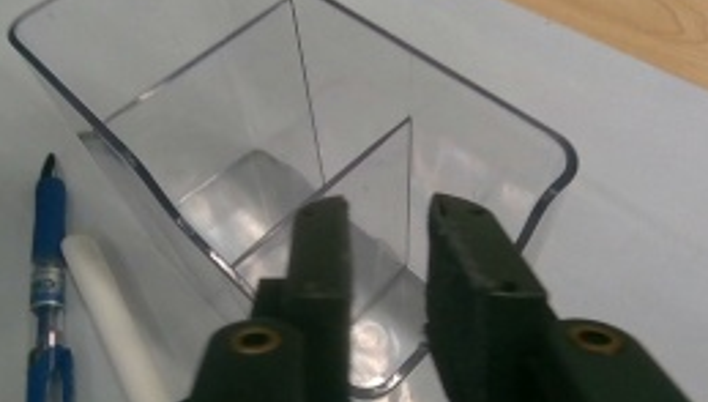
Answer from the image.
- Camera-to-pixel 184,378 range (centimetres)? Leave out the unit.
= 19.6
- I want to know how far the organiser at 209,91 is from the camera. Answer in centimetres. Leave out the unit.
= 15.1
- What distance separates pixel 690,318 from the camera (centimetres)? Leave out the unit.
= 19.8
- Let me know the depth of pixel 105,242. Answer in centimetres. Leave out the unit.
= 22.8
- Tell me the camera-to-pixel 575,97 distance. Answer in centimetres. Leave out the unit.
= 25.4
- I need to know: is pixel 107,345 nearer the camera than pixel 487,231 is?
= No.
